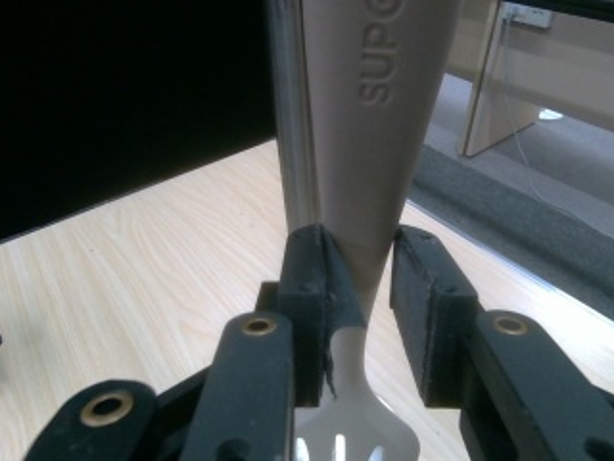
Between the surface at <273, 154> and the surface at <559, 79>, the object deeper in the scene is the surface at <559, 79>.
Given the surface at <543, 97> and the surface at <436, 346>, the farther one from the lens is the surface at <543, 97>.
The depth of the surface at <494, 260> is 517mm.
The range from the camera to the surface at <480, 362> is 66mm.
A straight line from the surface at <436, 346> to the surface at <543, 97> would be 1759mm long.
